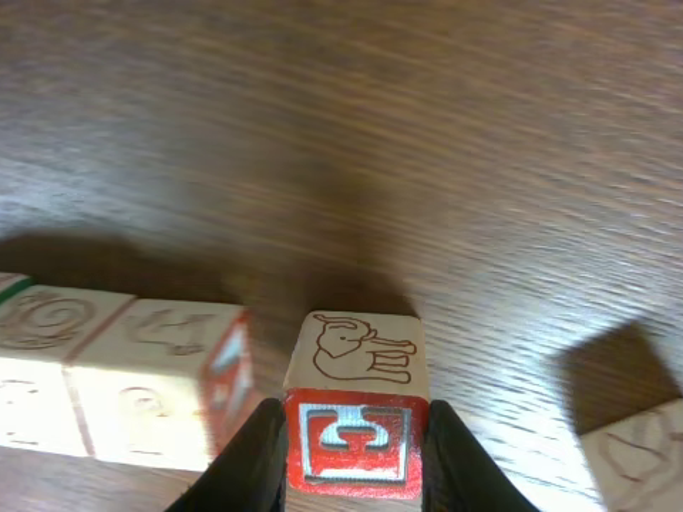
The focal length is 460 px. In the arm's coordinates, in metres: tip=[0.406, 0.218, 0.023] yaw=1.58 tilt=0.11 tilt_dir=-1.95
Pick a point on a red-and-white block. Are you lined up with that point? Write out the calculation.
Red-and-white block: pixel (355, 381)
Where the gripper would land: (352, 424)
Gap right in the picture ≈ 0.000 m
Gap up in the picture ≈ 0.011 m
Picture right, in the arm's axes = (cos(yaw), sin(yaw)) = (cos(1.58), sin(1.58)) = (-0.009, 1.000)
Picture up, in the arm's axes = (-sin(yaw), cos(yaw)) = (-1.000, -0.009)
Move = gap right · picture right + gap up · picture up = 0.000 · (-0.009, 1.000) + 0.011 · (-1.000, -0.009) = (-0.011, 0.000) m
New position = tip + move = (0.406, 0.218) + (-0.011, 0.000) = (0.395, 0.218) m
Distance to move = √((-0.011)² + 0.000²) = 0.011 m
Lined up (within 0.02 m)? 0.011 < 0.02, so yes
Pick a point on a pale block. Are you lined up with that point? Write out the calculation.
Pale block: pixel (7, 354)
Where the gripper would land: (352, 424)
Gap right in the picture ≈ -0.077 m
Gap up in the picture ≈ 0.010 m
Picture right, in the arm's axes = (cos(yaw), sin(yaw)) = (cos(1.58), sin(1.58)) = (-0.009, 1.000)
Picture up, in the arm's axes = (-sin(yaw), cos(yaw)) = (-1.000, -0.009)
Move = gap right · picture right + gap up · picture up = -0.077 · (-0.009, 1.000) + 0.010 · (-1.000, -0.009) = (-0.009, -0.077) m
New position = tip + move = (0.406, 0.218) + (-0.009, -0.077) = (0.397, 0.141) m
Distance to move = √((-0.009)² + (-0.077)²) = 0.078 m
Lined up (within 0.02 m)? 0.078 ≥ 0.02, so no
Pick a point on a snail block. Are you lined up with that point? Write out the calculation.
Snail block: pixel (162, 371)
Where the gripper would land: (352, 424)
Gap right in the picture ≈ -0.042 m
Gap up in the picture ≈ 0.007 m
Picture right, in the arm's axes = (cos(yaw), sin(yaw)) = (cos(1.58), sin(1.58)) = (-0.009, 1.000)
Picture up, in the arm's axes = (-sin(yaw), cos(yaw)) = (-1.000, -0.009)
Move = gap right · picture right + gap up · picture up = -0.042 · (-0.009, 1.000) + 0.007 · (-1.000, -0.009) = (-0.007, -0.042) m
New position = tip + move = (0.406, 0.218) + (-0.007, -0.042) = (0.399, 0.176) m
Distance to move = √((-0.007)² + (-0.042)²) = 0.043 m
Lined up (within 0.02 m)? 0.043 ≥ 0.02, so no
